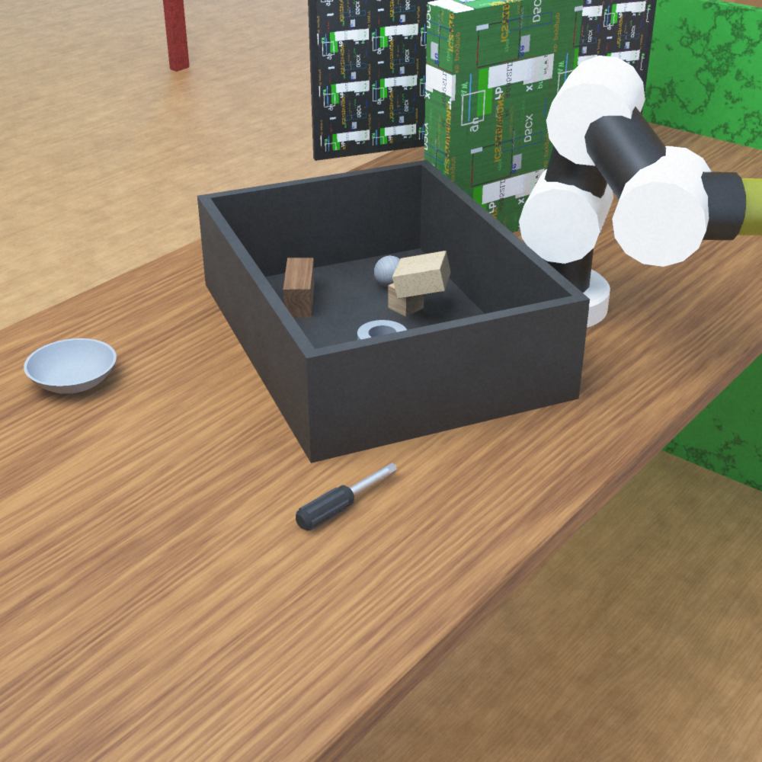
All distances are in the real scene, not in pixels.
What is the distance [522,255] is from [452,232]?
181mm

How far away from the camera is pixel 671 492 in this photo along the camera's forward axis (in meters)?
2.075

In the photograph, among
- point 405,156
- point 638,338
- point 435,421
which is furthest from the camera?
point 405,156

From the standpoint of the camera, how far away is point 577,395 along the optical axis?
120.0 cm

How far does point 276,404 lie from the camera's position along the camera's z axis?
1193mm

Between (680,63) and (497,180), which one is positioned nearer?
(497,180)

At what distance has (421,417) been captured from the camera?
113.2 cm

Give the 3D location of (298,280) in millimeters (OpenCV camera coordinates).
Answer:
(-98, -119, 1342)

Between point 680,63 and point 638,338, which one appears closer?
point 638,338

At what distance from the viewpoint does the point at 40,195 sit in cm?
320.8

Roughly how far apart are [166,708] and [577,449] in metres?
0.483

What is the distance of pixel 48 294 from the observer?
2.714m

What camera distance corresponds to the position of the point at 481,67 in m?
1.385

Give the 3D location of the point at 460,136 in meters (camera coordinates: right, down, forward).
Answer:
(0.099, -0.305, 1.416)

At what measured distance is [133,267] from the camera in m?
2.832

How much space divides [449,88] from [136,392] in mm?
530

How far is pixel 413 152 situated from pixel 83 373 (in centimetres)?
76.0
